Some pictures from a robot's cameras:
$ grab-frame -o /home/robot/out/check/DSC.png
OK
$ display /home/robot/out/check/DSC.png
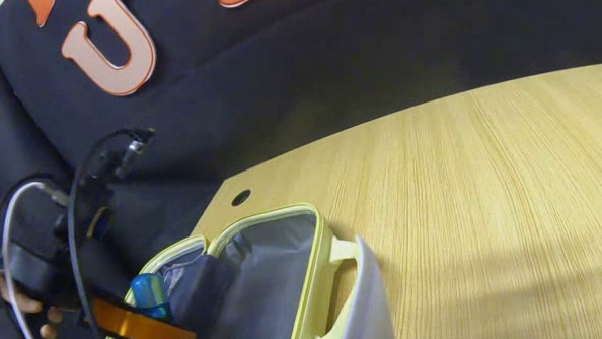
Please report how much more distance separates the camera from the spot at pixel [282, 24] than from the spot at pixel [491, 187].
167 mm
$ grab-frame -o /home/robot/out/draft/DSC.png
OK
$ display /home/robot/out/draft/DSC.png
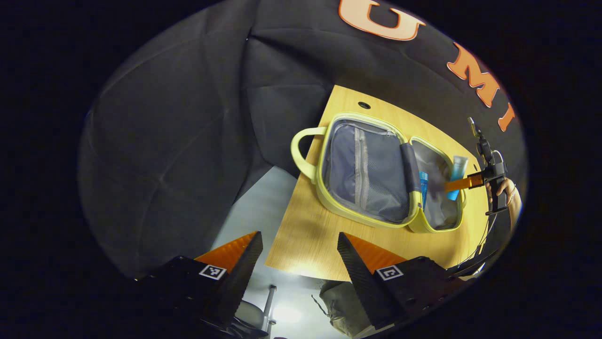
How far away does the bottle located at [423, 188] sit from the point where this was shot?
293 mm
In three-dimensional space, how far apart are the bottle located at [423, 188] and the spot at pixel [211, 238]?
1150 mm
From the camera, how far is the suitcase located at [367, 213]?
240 mm
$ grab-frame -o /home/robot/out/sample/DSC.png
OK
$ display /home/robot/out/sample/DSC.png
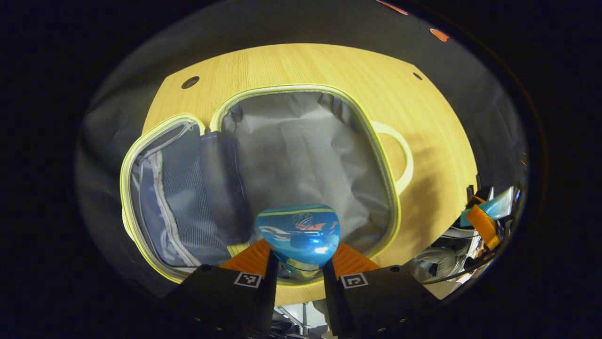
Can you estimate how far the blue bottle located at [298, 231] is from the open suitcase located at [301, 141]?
196 mm
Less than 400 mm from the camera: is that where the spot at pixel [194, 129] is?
yes
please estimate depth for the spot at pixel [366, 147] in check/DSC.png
619 mm
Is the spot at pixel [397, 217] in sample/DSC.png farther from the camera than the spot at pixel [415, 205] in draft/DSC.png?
no
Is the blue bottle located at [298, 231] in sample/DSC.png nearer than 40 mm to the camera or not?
no
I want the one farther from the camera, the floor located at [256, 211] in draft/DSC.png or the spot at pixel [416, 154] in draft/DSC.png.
the floor located at [256, 211] in draft/DSC.png
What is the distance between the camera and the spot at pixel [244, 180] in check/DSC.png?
823 mm
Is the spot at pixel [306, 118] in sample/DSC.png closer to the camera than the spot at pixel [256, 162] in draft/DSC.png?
yes
